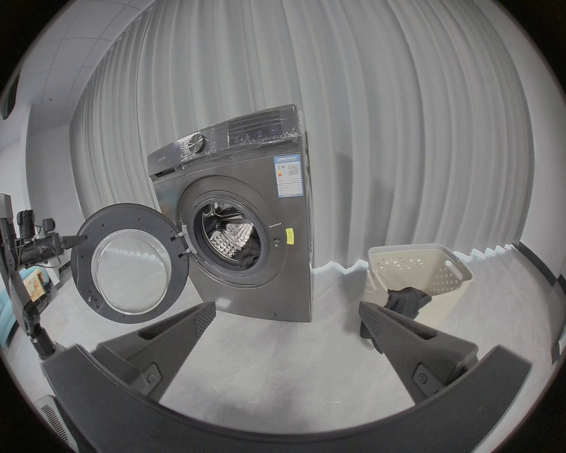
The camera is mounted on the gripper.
Measured in 3D, the distance from the spot at pixel (263, 223) to the spot at pixel (162, 113) is 110.5 cm.
Between the spot at pixel (162, 113) and the spot at pixel (324, 124), the greater distance from the camera belongs to the spot at pixel (162, 113).
In this image, the depth of the spot at pixel (370, 287) is roughly 47.8 cm.
Going straight from the spot at pixel (321, 287) to the spot at pixel (325, 180) covers 59.5 cm.
Comparing the spot at pixel (325, 180) with the spot at pixel (263, 223), the nearer to the camera is the spot at pixel (263, 223).
